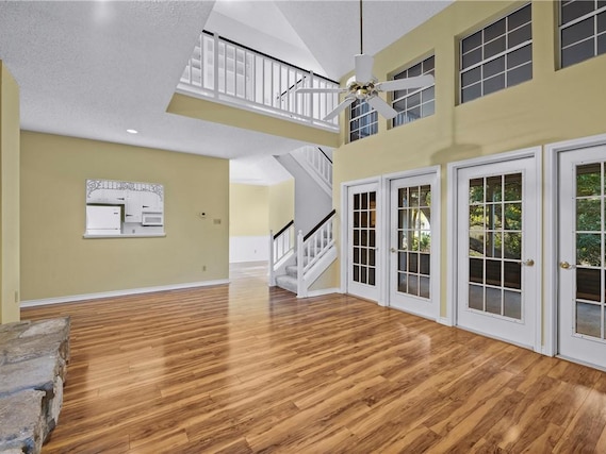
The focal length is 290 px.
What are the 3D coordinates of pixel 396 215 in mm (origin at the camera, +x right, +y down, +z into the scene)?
(1400, -176, 4424)

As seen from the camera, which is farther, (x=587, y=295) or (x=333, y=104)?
(x=333, y=104)

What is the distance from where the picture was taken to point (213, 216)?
237 inches

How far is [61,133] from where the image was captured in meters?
4.48

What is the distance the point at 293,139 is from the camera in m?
4.84

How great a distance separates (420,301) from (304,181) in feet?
12.5

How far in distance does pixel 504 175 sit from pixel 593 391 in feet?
6.68

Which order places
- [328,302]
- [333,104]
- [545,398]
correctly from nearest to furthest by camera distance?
[545,398] < [328,302] < [333,104]

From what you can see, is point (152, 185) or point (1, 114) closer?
point (1, 114)

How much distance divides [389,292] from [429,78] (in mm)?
3024

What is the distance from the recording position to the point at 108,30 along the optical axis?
2.32 meters

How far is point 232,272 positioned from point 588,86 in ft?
22.6

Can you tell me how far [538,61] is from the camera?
9.71 ft

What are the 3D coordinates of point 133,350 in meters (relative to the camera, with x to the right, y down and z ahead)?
(-1.66, 1.21, 2.85)

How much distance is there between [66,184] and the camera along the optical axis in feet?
15.2

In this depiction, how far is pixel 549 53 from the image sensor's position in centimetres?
289

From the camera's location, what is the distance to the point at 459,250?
11.8 feet

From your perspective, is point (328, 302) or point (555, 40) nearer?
point (555, 40)

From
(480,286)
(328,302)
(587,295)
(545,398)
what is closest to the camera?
(545,398)

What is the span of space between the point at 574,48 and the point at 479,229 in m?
1.89

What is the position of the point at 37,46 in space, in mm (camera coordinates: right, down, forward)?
(-2209, -1508, 2398)

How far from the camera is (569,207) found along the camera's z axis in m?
2.77

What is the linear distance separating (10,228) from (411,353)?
3991 mm
